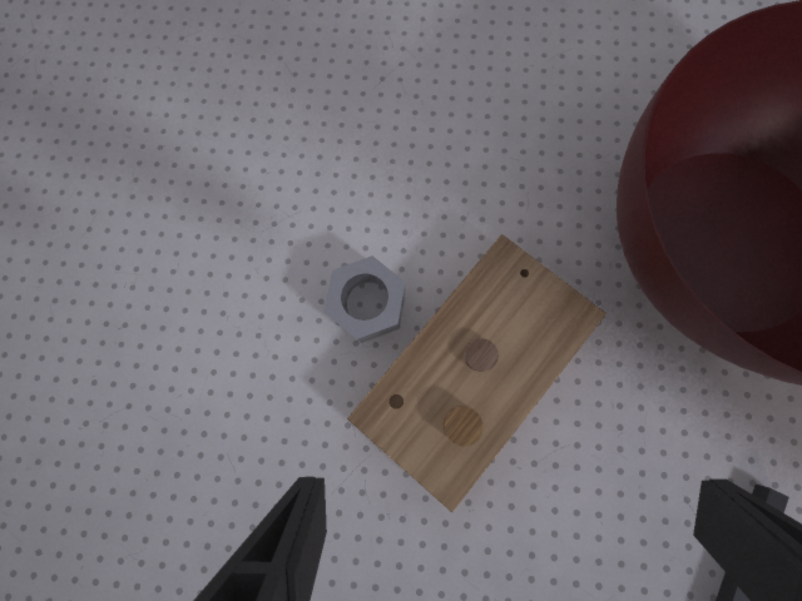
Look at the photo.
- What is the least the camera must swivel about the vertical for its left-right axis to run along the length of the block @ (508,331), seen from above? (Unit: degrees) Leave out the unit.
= 50
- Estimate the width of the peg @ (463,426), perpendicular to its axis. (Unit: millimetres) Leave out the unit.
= 18
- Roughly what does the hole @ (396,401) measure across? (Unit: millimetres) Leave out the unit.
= 7
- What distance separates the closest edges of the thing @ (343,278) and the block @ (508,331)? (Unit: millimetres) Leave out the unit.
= 11
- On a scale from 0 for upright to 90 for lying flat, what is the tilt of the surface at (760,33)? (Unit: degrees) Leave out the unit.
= 6
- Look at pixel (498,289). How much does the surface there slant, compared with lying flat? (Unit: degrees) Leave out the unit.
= 0
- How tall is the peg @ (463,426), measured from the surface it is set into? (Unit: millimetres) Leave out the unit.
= 10
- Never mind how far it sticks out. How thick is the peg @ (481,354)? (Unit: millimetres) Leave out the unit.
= 16
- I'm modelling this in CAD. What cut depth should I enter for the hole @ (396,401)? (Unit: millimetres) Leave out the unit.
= 6
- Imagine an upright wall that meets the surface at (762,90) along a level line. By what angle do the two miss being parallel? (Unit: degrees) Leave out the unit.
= 28
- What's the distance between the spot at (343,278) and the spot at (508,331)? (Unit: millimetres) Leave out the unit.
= 87
